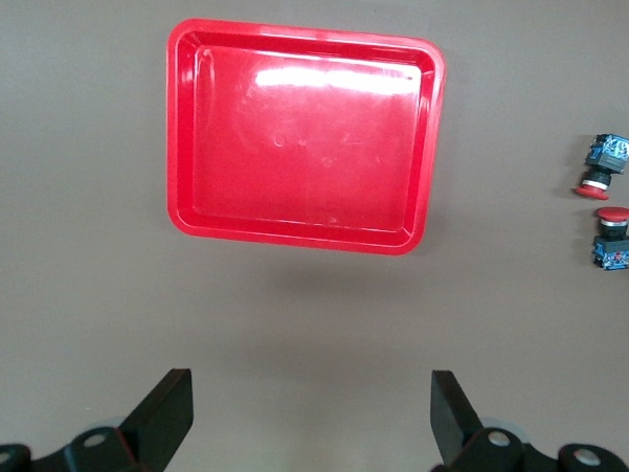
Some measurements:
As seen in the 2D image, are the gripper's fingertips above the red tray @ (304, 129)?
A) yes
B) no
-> B
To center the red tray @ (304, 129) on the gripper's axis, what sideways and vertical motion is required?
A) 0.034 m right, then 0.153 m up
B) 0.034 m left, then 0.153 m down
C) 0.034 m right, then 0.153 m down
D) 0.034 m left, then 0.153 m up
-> D
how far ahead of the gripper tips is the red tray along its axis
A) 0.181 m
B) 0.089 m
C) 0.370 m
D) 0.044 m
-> C
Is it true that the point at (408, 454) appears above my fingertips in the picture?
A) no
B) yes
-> A
